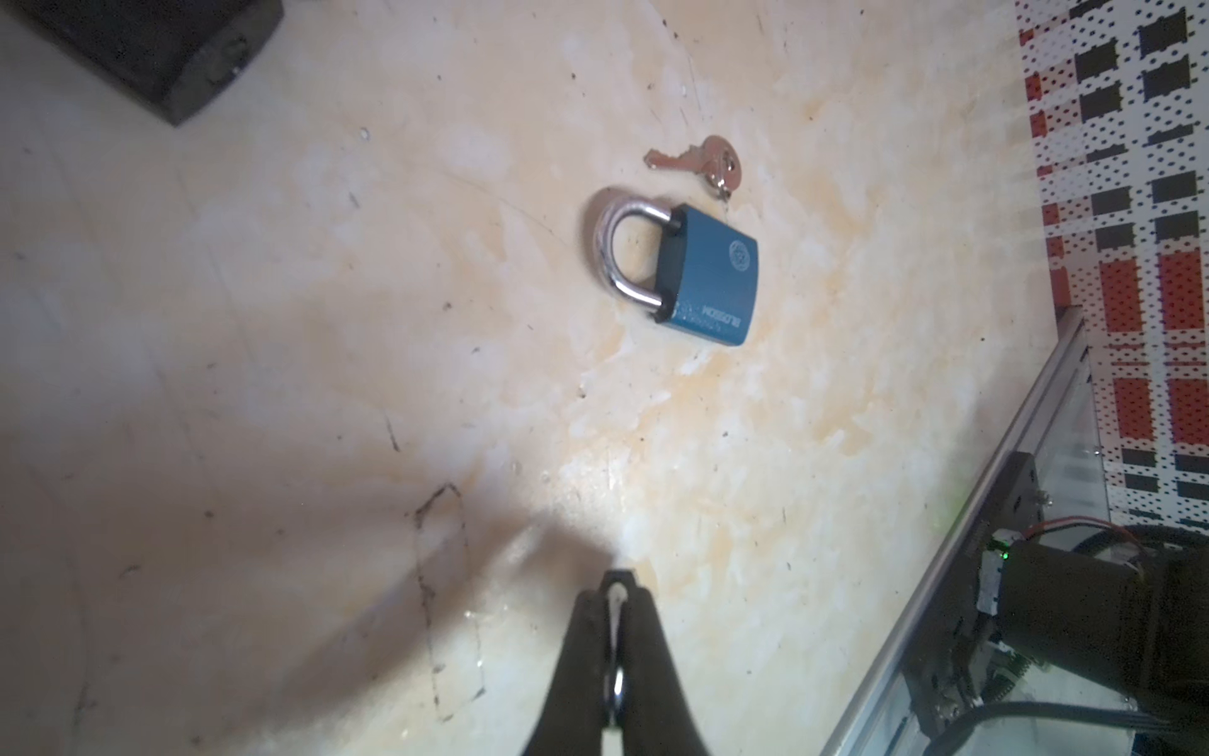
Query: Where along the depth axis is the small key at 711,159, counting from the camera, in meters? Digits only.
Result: 0.155
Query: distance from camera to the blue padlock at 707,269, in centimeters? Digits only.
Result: 13.7
